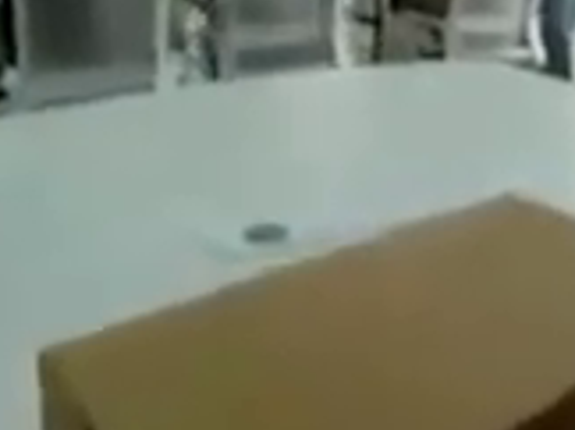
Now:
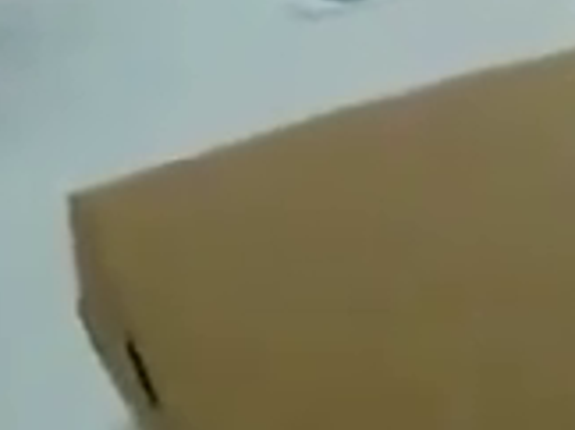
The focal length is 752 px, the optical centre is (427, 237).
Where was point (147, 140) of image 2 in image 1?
hidden
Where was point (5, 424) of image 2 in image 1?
out of view
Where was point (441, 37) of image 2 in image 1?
hidden
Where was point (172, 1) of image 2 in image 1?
[104, 226]
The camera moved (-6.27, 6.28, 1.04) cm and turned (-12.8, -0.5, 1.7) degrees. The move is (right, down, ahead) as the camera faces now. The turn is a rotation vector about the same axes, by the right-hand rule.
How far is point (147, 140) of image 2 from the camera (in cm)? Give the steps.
Same point in image 1: hidden, so can't triangulate
Depth ≈ 40.6 cm
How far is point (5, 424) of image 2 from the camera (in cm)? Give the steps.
Same point in image 1: out of view, so can't triangulate
Depth ≈ 24.0 cm
